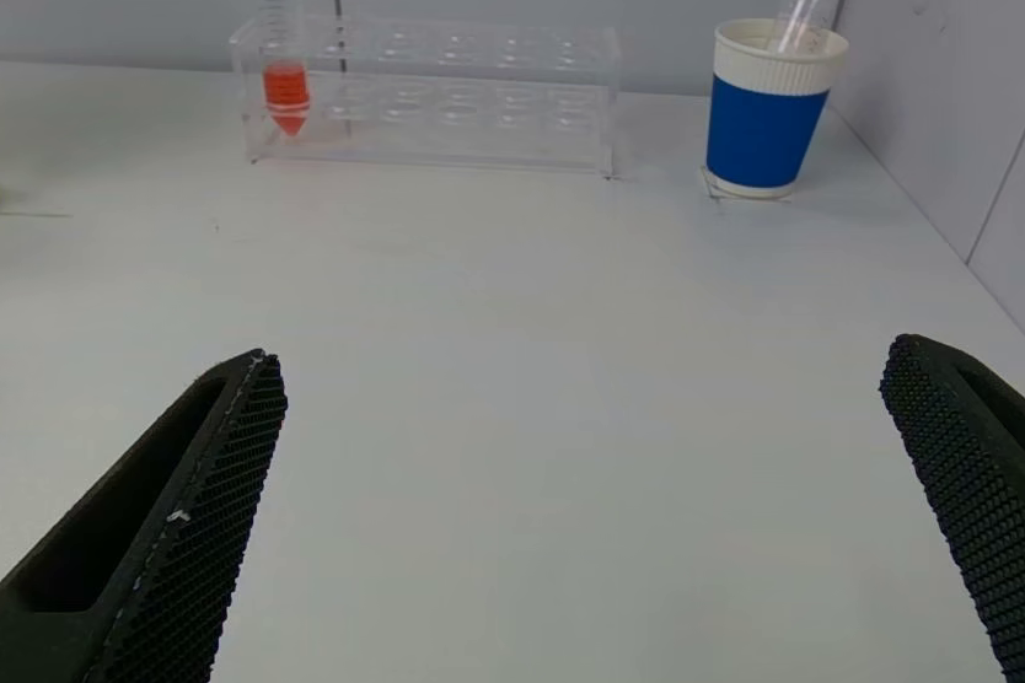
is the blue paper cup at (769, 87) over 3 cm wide yes
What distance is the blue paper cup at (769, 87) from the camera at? 17.9 in
